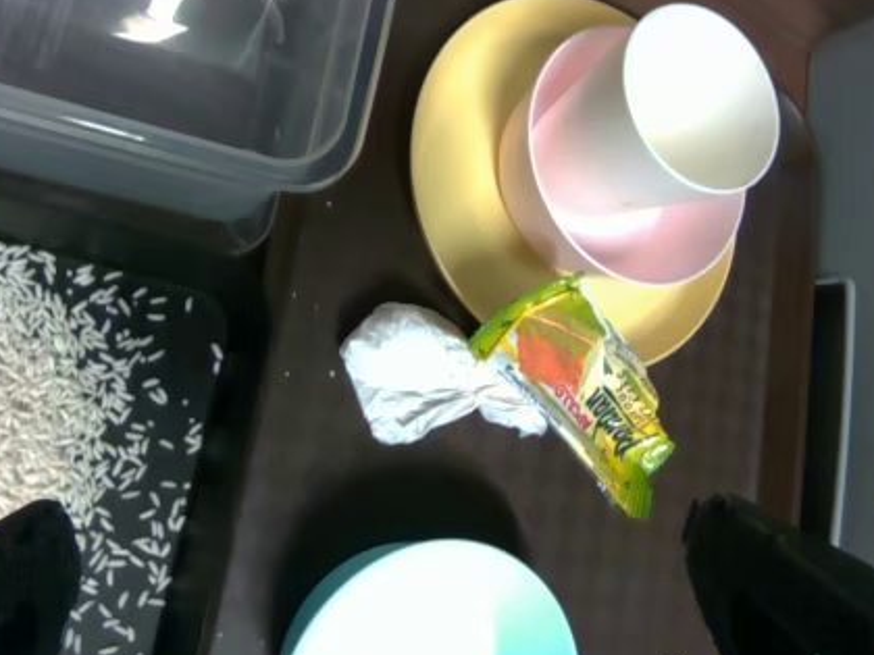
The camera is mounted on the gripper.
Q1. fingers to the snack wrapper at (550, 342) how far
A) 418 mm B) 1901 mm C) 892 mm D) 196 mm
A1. D

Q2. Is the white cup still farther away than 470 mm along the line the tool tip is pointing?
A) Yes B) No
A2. B

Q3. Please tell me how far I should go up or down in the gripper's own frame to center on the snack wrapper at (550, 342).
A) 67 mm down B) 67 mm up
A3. A

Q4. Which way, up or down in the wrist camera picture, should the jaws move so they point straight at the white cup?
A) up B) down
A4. A

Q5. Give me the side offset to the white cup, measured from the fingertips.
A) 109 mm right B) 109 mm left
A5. A

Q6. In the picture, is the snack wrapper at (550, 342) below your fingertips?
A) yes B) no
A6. B

